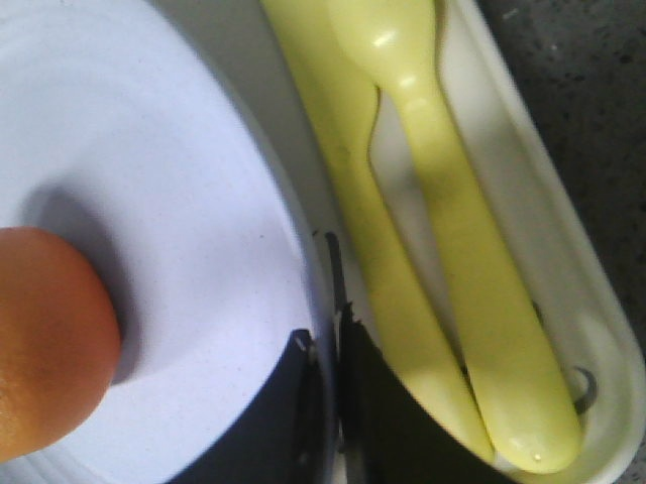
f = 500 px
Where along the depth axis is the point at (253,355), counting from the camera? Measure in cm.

14

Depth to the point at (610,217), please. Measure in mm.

117

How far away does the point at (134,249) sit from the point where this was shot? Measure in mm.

155

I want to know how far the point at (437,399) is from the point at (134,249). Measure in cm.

10

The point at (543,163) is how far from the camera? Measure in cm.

11

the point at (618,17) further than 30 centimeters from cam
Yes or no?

no

